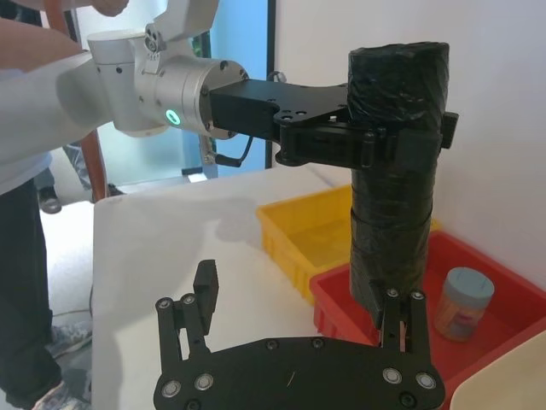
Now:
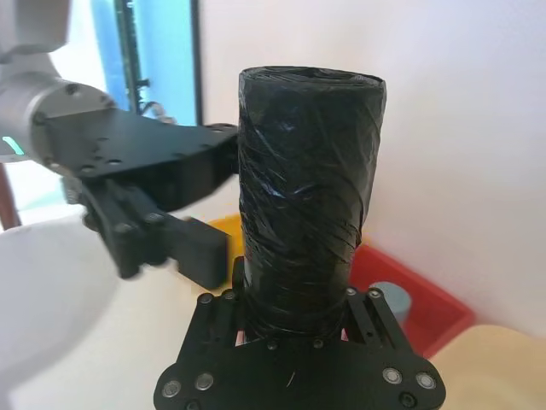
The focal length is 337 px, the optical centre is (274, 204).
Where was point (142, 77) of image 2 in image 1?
hidden
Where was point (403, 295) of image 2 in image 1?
[484, 284]
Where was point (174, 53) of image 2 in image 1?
[246, 39]
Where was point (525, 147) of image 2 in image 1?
out of view
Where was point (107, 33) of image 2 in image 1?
hidden
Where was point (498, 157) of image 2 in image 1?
out of view
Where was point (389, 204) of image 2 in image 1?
[473, 190]
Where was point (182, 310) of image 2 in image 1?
[258, 281]
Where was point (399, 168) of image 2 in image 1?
[488, 152]
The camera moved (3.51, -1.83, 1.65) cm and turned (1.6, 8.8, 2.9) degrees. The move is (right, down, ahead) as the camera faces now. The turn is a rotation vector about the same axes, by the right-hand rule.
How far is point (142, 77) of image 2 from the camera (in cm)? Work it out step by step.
Match in image 1: hidden, so can't triangulate
Estimated depth ≈ 153.3 cm
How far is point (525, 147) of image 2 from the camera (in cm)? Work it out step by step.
Match in image 1: out of view, so can't triangulate
Estimated depth ≈ 32.2 cm
